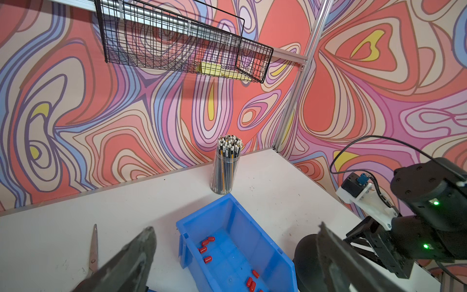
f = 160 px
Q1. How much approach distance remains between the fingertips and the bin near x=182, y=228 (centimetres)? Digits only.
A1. 16.6

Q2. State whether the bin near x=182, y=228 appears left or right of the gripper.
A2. left

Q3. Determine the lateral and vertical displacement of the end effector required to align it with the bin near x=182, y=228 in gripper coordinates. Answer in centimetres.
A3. left by 10.9, down by 21.1

